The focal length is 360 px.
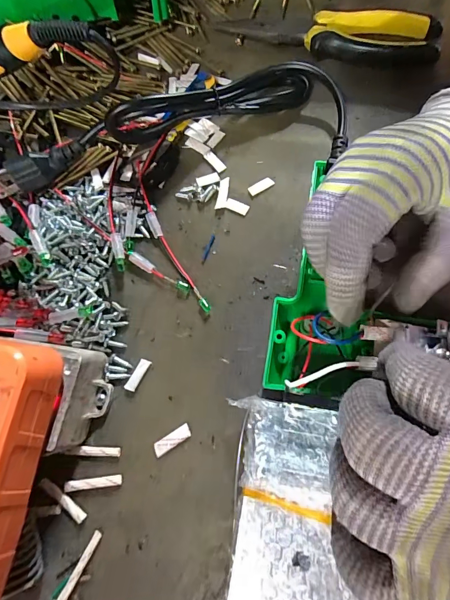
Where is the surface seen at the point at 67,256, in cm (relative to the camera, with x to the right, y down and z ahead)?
(-10.8, -3.4, 26.8)

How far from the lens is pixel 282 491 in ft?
0.61

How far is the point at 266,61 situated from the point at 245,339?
0.23 meters

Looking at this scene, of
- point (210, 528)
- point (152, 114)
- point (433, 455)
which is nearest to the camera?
point (433, 455)

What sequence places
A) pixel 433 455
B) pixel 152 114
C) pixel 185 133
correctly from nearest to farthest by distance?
pixel 433 455 < pixel 152 114 < pixel 185 133

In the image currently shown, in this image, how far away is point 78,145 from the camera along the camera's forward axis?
0.26 meters

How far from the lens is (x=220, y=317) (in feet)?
0.81

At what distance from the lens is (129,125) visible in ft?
0.83

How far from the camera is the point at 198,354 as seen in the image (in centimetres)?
24.4

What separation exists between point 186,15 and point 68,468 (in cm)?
35.8

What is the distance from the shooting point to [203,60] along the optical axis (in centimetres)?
28.5

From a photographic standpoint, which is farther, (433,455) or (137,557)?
(137,557)

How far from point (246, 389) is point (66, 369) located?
0.10m

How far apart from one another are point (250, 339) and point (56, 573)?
6.23 inches

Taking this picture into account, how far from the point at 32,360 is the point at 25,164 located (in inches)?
5.85

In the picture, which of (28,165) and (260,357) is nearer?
(260,357)

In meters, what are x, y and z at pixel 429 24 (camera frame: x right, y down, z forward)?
(0.163, -0.221, 0.233)

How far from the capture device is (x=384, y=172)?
145 millimetres

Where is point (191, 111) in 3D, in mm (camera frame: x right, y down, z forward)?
(-25, -141, 253)

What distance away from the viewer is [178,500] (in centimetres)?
23.3

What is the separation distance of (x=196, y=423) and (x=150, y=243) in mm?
123

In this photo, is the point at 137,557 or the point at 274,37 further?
the point at 274,37

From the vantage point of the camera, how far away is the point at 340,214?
15.4 cm
